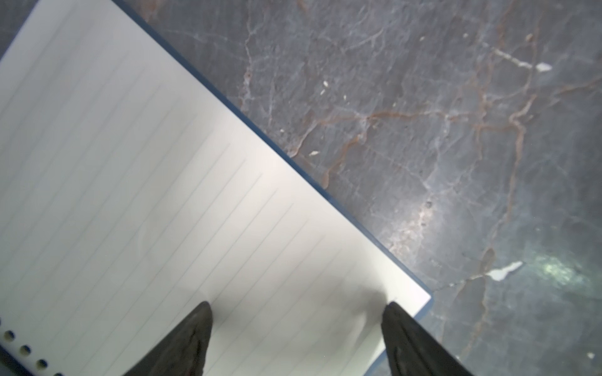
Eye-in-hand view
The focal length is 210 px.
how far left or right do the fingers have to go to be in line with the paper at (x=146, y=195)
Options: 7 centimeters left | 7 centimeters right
7 centimeters left

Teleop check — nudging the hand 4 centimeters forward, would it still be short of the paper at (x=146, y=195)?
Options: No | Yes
No

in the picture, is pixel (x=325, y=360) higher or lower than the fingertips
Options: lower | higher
lower

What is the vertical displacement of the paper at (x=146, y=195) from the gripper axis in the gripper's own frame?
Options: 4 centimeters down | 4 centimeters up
4 centimeters up

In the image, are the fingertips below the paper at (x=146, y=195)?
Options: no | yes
yes

